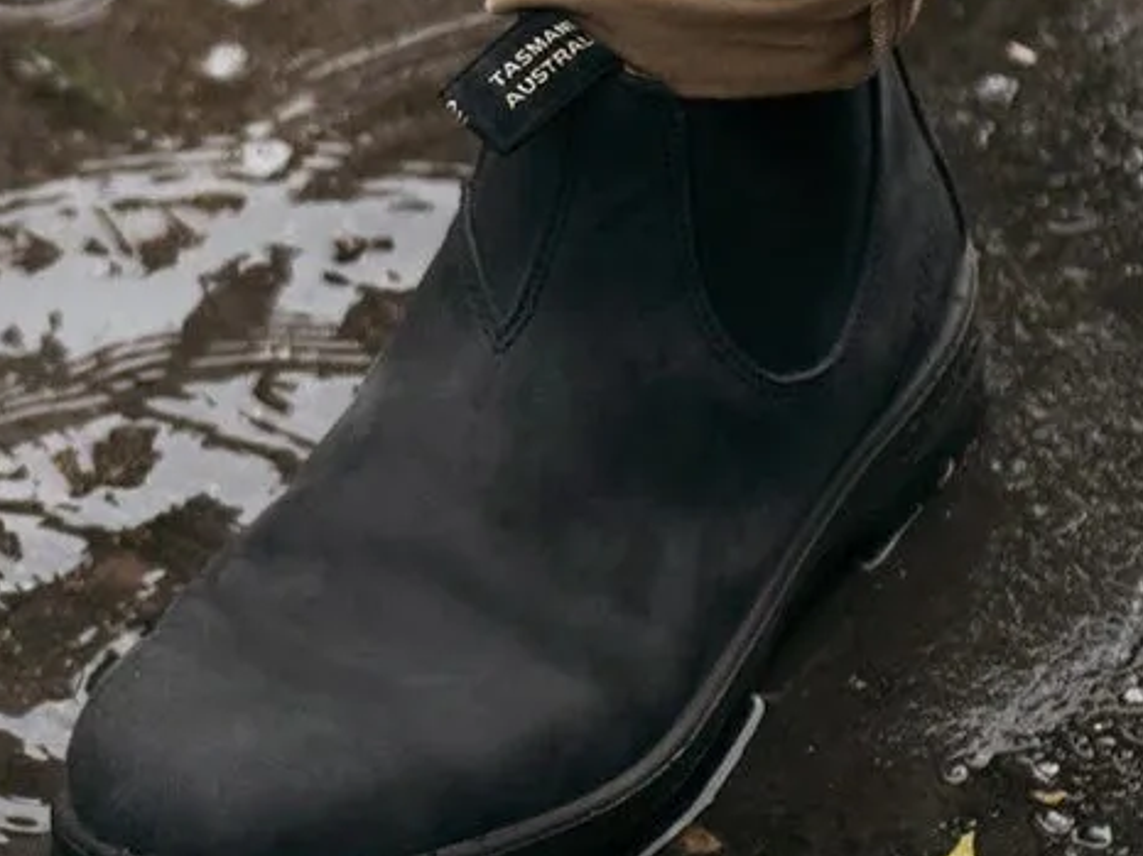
Q1. Is the width of the boot pull tab at (531, 77) above 0.014 m? Reply YES or NO.
A1. YES

Q2. Give an estimate of the distance between the boot pull tab at (531, 77) and the boot sole at (619, 803).
A2. 0.2 m

Q3. Depth of the black leather upper at (518, 518) from the viewer?
A3. 1.6 m

